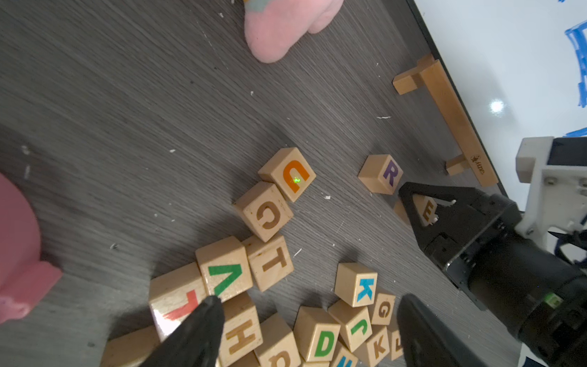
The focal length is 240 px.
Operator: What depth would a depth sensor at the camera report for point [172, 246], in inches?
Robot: Approximately 6.7 inches.
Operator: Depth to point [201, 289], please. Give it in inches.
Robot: The depth is 6.0 inches.
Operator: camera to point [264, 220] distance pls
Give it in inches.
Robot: I'd estimate 6.7 inches.
